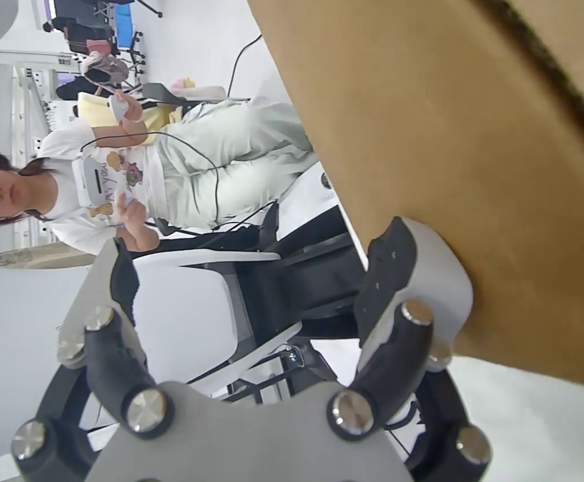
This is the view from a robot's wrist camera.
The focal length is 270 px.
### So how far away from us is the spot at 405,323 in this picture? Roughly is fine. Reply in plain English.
Along the camera's viewing axis, the spot at 405,323 is 8cm out.

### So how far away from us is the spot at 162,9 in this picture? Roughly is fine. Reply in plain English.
Along the camera's viewing axis, the spot at 162,9 is 224cm out.

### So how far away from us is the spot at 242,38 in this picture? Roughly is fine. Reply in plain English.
Along the camera's viewing axis, the spot at 242,38 is 139cm out.

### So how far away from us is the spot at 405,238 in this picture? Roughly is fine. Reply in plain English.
Along the camera's viewing axis, the spot at 405,238 is 10cm out.

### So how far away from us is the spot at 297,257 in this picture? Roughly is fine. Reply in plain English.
Along the camera's viewing axis, the spot at 297,257 is 74cm out.

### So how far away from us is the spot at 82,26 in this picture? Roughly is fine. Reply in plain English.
Along the camera's viewing axis, the spot at 82,26 is 245cm out.

